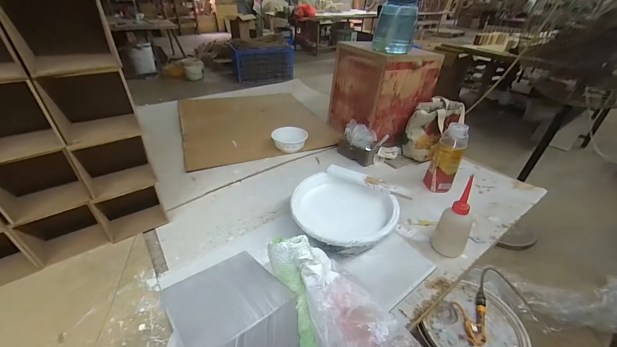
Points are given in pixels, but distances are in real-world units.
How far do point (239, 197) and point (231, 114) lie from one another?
519 mm

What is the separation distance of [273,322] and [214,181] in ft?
1.73

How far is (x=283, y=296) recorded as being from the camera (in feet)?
0.90

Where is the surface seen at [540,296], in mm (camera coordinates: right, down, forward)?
(1018, 538, 1156)

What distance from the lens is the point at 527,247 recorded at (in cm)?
137.2

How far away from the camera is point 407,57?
78.9 centimetres

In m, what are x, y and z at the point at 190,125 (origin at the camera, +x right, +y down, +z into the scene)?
(-0.445, -0.179, 0.991)

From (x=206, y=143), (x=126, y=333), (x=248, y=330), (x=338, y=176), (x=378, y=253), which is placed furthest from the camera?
(x=206, y=143)

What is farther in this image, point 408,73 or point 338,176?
point 408,73

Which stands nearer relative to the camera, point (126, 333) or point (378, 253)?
point (126, 333)

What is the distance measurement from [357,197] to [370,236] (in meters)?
0.13

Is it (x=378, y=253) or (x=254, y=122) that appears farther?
(x=254, y=122)

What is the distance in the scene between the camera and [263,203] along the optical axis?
68.4cm

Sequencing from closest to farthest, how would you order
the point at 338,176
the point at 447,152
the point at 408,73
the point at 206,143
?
the point at 338,176
the point at 447,152
the point at 408,73
the point at 206,143

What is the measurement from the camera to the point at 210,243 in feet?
1.85

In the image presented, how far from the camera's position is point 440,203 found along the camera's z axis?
0.72m

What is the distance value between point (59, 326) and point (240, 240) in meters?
0.31

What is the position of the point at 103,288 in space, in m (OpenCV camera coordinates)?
(-0.364, 0.203, 0.466)

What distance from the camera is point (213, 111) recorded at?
1.12m

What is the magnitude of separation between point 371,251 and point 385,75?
0.51 m

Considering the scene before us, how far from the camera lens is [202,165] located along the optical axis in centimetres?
78.4

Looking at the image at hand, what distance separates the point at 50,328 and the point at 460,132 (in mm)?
898

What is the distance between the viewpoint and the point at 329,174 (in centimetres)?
62.6
